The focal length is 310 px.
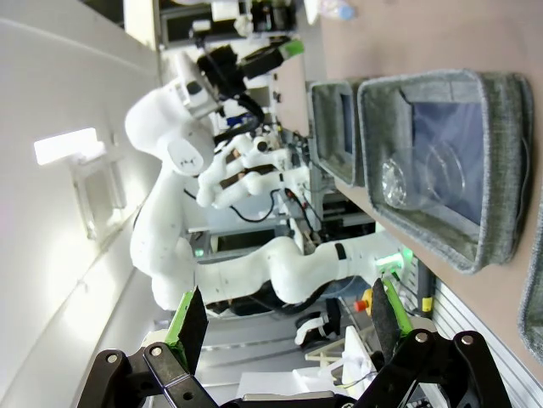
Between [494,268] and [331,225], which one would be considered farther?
[331,225]

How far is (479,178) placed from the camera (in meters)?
0.336

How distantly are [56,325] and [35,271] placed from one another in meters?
0.416

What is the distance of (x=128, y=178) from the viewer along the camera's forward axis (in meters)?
3.521

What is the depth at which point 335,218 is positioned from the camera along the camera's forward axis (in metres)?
2.038

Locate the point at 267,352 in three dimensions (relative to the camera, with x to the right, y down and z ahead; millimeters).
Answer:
(-42, 1684, 3442)

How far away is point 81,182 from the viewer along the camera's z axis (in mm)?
2393

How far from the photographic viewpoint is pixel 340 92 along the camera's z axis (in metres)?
0.770

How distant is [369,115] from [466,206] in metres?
0.220

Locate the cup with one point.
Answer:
(416,174)

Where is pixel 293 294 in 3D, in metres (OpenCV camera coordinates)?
(0.060, 0.224, 0.806)

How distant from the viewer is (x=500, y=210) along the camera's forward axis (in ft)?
0.838

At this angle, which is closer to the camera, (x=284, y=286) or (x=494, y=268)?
(x=494, y=268)

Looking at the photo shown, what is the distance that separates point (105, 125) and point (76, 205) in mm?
1148

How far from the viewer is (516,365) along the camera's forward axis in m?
0.394

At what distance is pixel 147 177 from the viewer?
4.208 meters

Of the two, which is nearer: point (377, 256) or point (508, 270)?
point (508, 270)

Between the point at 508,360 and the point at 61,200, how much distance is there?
268.0cm
